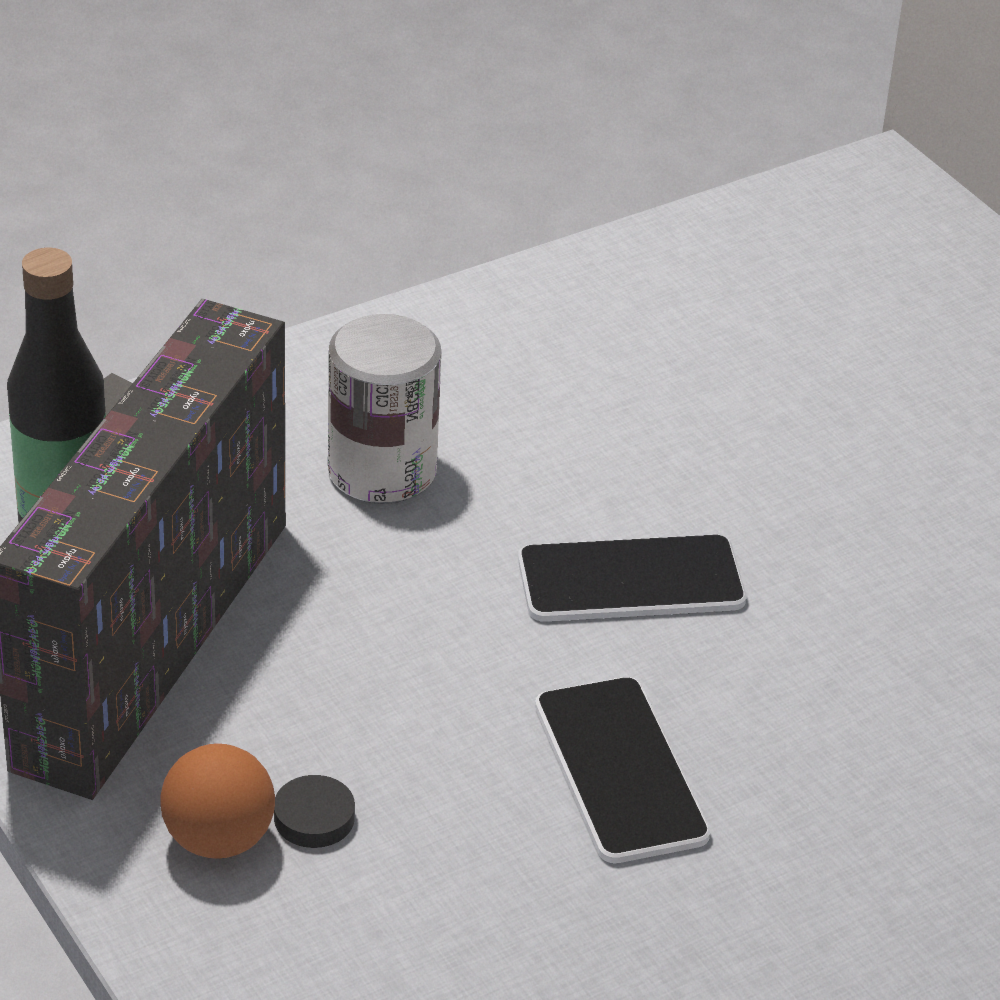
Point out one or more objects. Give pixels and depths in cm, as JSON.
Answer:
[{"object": "ball", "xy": [217, 801], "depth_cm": 167.1}, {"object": "phone", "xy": [621, 770], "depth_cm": 177.2}]

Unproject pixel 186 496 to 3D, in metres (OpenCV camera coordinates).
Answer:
(-0.188, -0.002, 1.752)

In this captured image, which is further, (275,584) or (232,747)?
(275,584)

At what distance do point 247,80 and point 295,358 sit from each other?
1711mm

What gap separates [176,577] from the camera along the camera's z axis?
5.819 feet

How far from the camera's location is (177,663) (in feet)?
5.961

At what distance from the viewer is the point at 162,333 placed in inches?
130.59

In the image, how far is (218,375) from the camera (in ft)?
5.853

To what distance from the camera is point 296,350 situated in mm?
2085

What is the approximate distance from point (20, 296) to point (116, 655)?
170.6cm

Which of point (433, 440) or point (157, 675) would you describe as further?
point (433, 440)

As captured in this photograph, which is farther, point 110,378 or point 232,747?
point 110,378

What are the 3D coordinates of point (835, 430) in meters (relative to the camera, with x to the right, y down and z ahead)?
(0.235, -0.049, 2.044)

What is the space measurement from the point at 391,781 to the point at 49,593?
0.833 feet

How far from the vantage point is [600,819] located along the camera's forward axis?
174.1 centimetres

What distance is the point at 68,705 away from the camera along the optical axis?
1.699 metres

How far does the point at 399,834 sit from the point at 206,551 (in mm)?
220

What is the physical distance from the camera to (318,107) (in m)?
3.684
